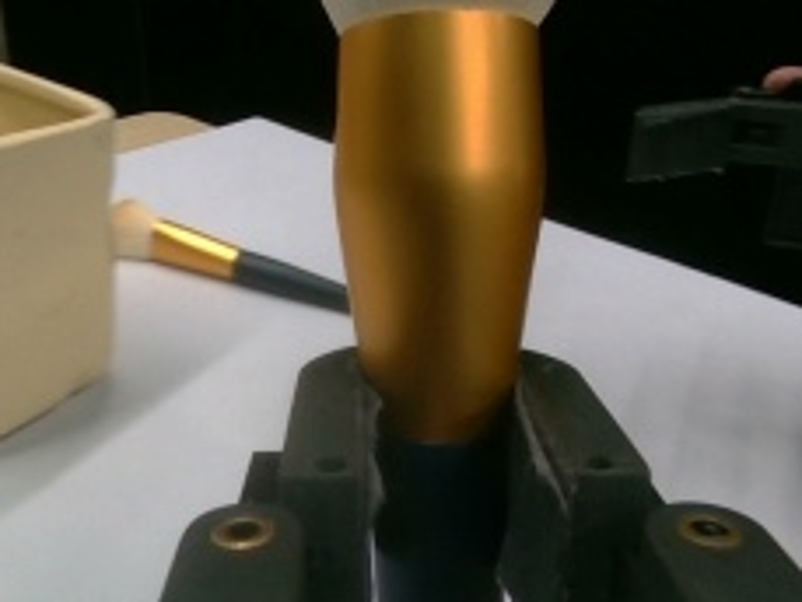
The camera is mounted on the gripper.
The gold ferrule at (439, 162) measures 20 millimetres across.
Measured point to point, the large brush at (436, 5) and the gold ferrule at (439, 162) are 15 millimetres apart.
The real-world length of the gold ferrule at (439, 162) comes to approximately 41 millimetres.
